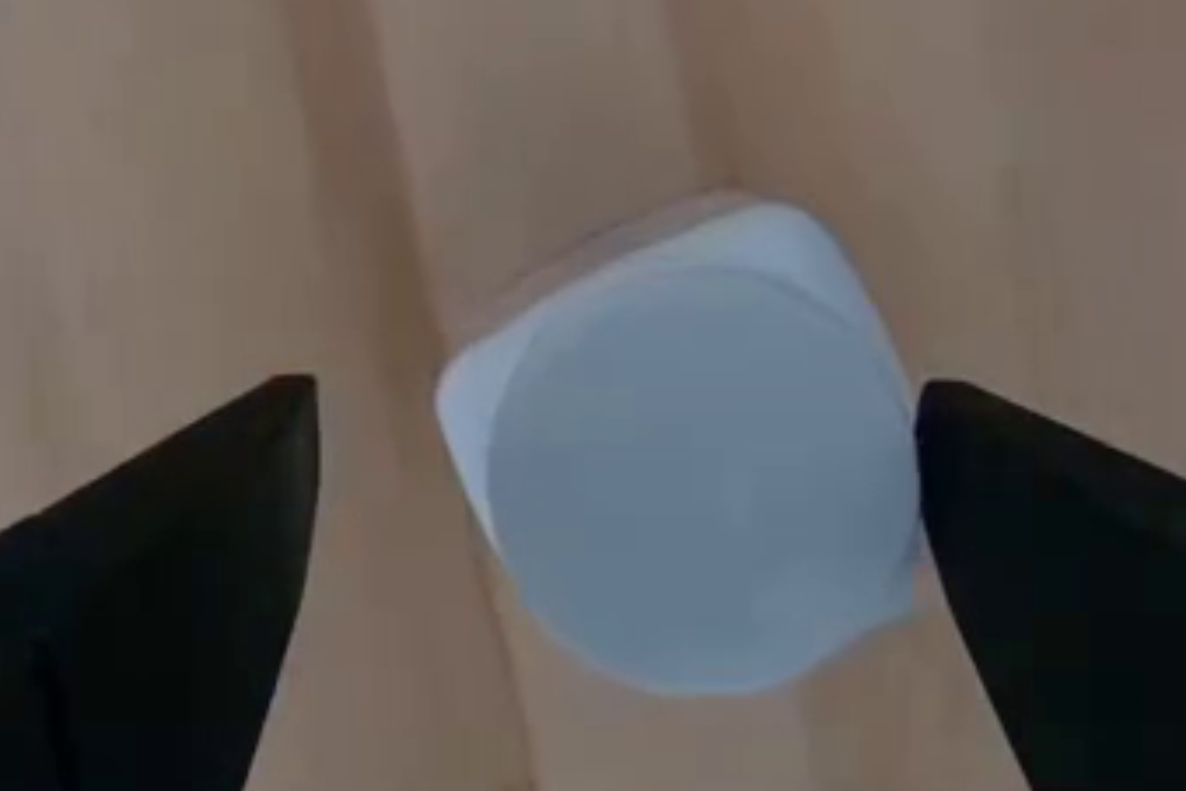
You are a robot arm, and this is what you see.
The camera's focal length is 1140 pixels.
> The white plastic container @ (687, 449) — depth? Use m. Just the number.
0.102
